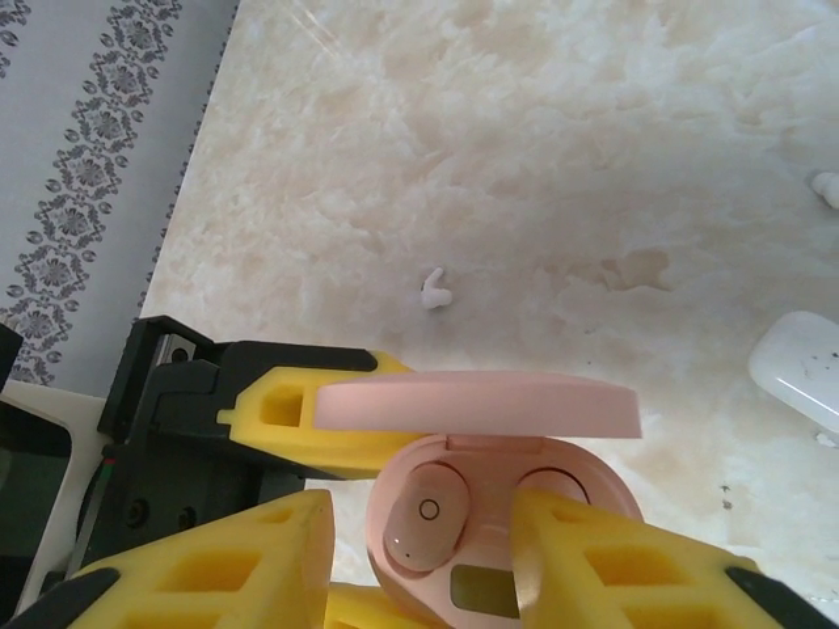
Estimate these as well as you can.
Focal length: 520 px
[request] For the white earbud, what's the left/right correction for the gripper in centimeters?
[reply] right by 1 centimeter
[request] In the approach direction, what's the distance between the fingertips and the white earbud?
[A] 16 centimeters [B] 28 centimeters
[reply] B
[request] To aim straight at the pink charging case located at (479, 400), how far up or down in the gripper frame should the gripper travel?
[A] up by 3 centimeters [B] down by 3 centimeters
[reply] A
